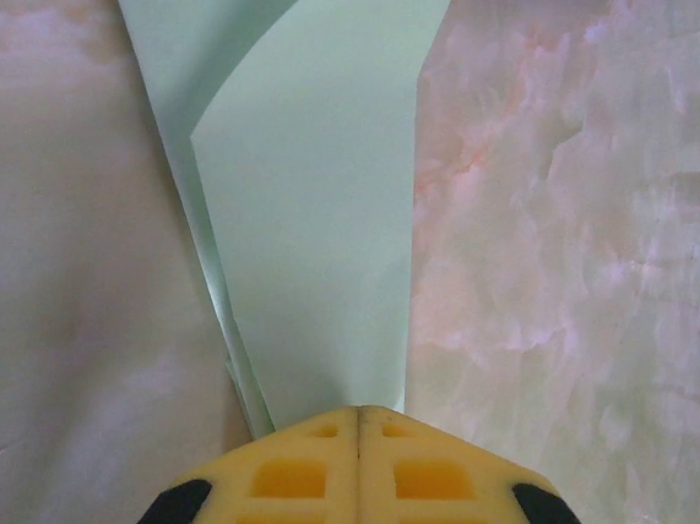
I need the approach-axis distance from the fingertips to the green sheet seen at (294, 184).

Close to 0.010 m.

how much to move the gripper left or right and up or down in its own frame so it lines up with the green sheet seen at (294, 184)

Move 0.011 m to the left and 0.042 m up.

